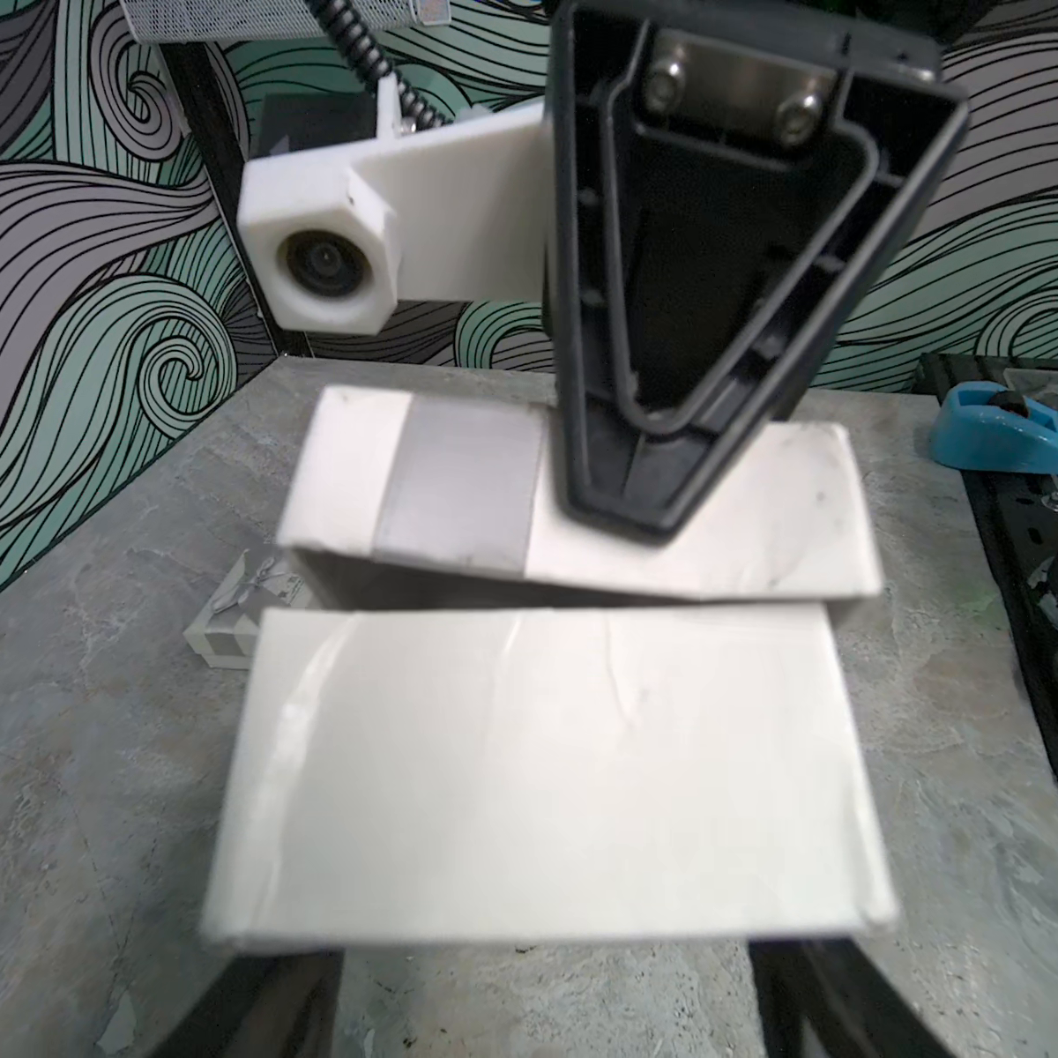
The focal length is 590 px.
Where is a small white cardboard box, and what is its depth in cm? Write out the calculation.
Pixel: (497, 777)
Opposite edges: (229, 780), (865, 773)
Apparent size = √((865 − 229)² + (780 − 773)²) = 636 px
Real size ≈ 6.7 cm
Distance from the camera = focal length × real size ÷ apparent size = 590 × 6.7 ÷ 636 = 6.2 cm
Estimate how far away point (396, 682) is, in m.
0.07
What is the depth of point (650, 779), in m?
0.06
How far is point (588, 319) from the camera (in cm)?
8.6
